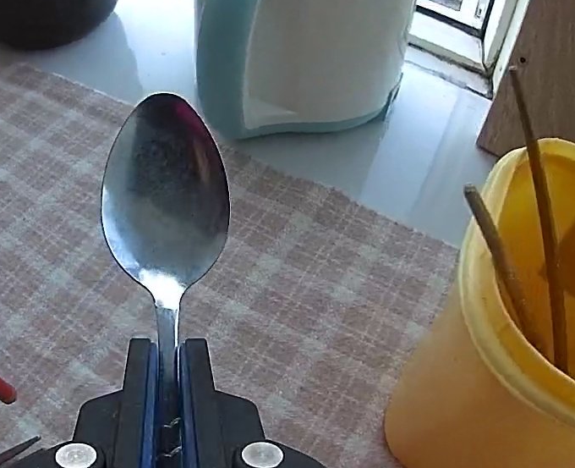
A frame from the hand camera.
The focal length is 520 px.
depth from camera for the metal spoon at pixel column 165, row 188 12.9 centimeters
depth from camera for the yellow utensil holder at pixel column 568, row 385 12.9 centimeters
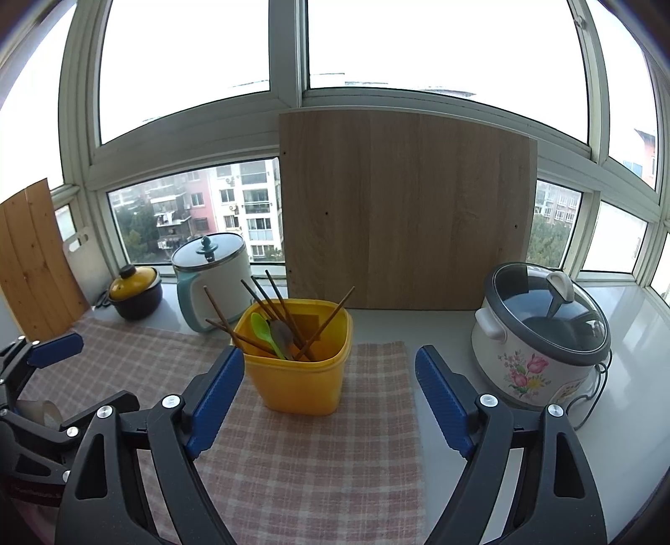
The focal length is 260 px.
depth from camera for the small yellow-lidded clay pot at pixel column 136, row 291 49.4 centimeters
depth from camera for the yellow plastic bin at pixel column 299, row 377 27.2 centimeters
